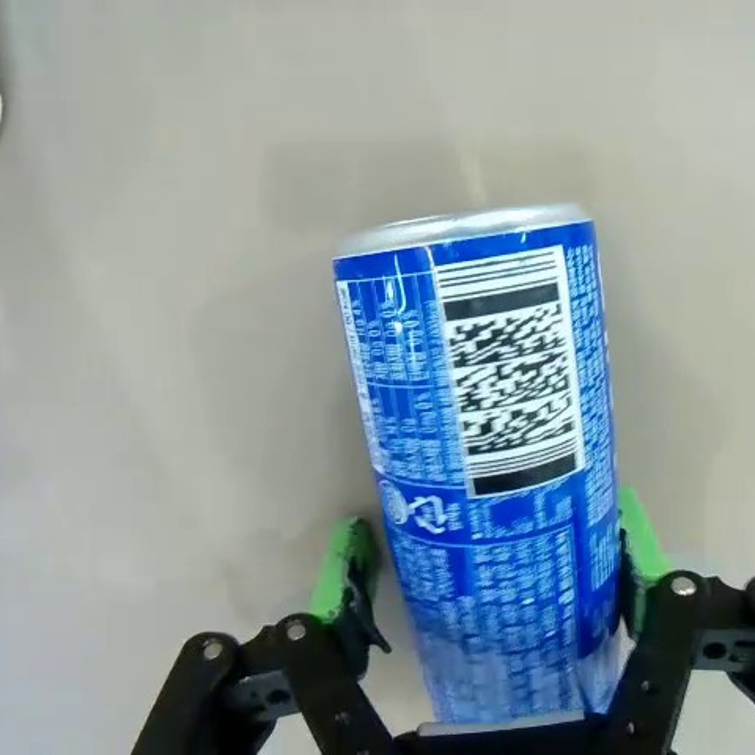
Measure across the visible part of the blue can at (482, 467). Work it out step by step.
Actual span ≈ 4.6 cm
Endpoints: (377, 480), (614, 451)
Span in the image = √((614 − 377)² + (480 − 451)²) = 239 px
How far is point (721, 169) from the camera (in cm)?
13.7
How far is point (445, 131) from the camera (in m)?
0.13
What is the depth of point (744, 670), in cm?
9.4
